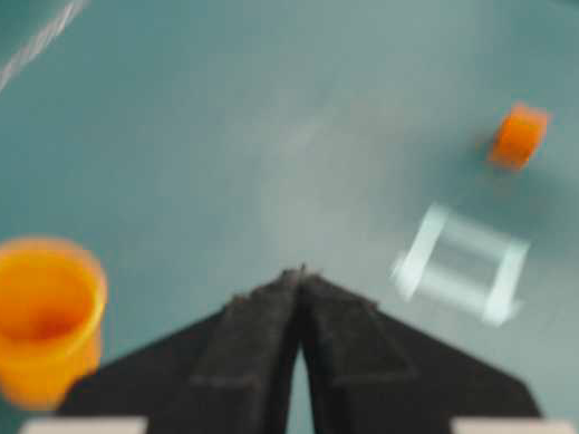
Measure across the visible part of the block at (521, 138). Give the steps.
Physical size ≈ 2.9 cm
Edge pixels: (498, 127), (537, 147)
Size in pixels = √((537 − 498)² + (147 − 127)²) = 44 px
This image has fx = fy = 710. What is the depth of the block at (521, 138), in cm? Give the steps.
Distance = focal length × physical size ÷ size in pixels = 710 × 2.9 ÷ 44 = 46.8 cm
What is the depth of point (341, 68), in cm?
52.5
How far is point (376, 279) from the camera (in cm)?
42.0
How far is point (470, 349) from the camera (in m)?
0.401
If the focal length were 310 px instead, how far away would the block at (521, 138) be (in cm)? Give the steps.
Distance = focal length × physical size ÷ size in pixels = 310 × 2.9 ÷ 44 = 20.4 cm
